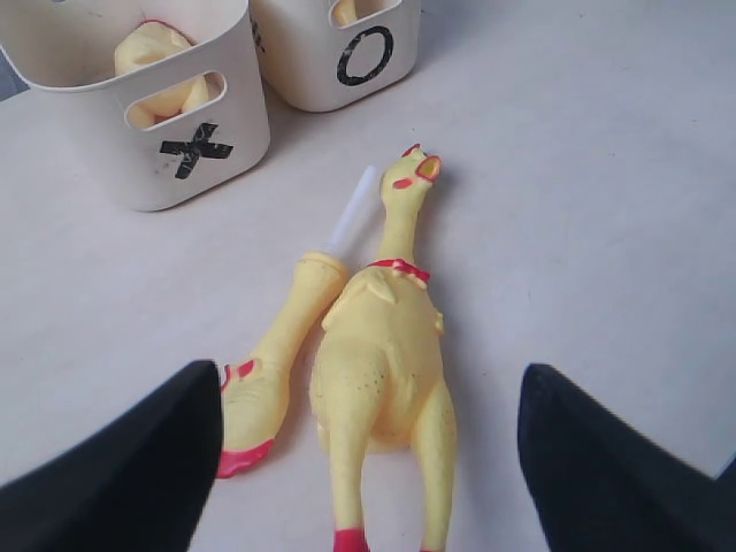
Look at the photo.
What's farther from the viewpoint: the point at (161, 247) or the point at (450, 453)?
The point at (161, 247)
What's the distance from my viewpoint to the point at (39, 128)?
596 mm
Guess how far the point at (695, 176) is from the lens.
500 mm
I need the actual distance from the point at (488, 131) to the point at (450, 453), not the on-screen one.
336 mm
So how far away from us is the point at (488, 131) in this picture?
553 mm
